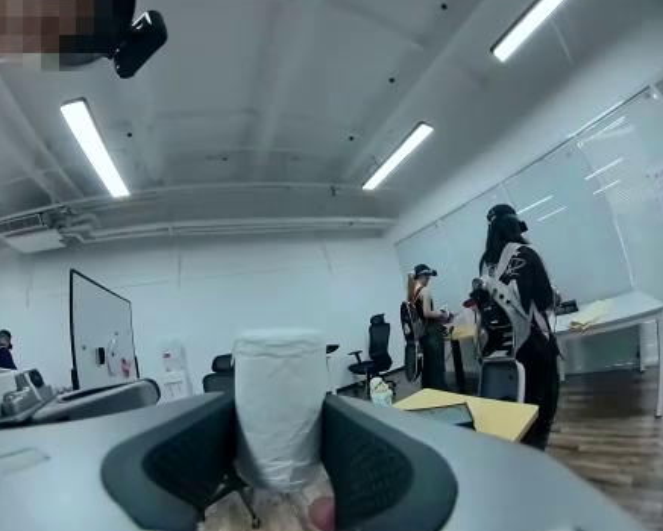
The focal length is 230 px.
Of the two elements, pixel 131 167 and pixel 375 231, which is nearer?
pixel 131 167

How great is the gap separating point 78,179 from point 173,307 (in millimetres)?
2159

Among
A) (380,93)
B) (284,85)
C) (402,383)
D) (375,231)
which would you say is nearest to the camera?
(284,85)

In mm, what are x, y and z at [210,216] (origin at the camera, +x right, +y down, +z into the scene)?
(-1784, -770, 3095)

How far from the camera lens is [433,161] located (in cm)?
318.9

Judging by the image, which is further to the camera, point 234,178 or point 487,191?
point 234,178

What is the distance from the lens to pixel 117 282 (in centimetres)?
221.7

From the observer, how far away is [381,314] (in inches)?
132.36

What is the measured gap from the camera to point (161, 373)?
2.101 metres

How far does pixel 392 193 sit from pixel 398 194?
0.135 meters

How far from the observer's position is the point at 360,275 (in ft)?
12.716

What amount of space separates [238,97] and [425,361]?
3450 mm

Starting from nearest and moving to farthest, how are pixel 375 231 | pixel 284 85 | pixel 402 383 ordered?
pixel 284 85
pixel 402 383
pixel 375 231

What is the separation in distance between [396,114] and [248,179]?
2.274 meters

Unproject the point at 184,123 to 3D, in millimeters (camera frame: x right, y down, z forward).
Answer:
(-1568, -1653, 2034)

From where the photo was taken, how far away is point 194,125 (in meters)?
2.112

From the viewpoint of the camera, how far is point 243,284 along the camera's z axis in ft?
9.871

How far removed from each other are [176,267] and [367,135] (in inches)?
123.48

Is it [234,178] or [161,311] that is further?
[234,178]

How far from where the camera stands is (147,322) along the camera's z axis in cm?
226.9

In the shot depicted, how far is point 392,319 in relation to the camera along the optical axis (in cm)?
387.0

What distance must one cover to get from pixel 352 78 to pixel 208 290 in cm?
310.2

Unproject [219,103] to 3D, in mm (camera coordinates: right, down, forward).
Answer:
(-1106, -1763, 1993)
